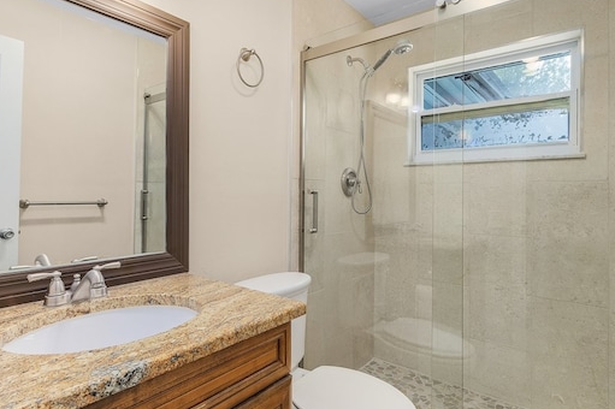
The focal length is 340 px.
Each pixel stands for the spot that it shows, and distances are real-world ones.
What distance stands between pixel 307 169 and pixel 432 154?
28.5 inches

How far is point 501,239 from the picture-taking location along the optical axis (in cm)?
197

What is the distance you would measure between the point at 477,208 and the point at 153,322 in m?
1.78

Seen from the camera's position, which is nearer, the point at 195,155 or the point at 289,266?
the point at 195,155

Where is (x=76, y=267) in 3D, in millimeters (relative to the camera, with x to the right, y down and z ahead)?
(-715, 194, 1033)

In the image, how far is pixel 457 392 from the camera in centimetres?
172

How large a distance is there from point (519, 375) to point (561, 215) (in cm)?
91

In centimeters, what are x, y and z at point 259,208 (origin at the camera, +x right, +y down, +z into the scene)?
(-25, 2, 173)

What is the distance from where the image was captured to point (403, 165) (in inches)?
83.1

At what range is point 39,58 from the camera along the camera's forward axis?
970mm

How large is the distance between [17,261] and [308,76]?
162cm

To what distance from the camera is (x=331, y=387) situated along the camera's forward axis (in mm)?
1338

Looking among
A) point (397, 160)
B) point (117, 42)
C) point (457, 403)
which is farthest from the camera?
point (397, 160)

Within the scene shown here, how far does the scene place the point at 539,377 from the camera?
1.89 metres

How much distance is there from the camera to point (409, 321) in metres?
2.07

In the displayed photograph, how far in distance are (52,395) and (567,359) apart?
2236 mm

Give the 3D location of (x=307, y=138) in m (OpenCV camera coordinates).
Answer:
(0.00, -0.39, 2.01)

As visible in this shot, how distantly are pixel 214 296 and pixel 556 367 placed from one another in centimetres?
189

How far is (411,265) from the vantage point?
2065 mm

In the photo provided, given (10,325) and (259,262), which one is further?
(259,262)

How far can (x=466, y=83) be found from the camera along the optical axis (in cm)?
191

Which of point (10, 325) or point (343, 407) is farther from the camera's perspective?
point (343, 407)

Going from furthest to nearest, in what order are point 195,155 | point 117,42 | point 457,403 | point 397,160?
point 397,160 → point 457,403 → point 195,155 → point 117,42
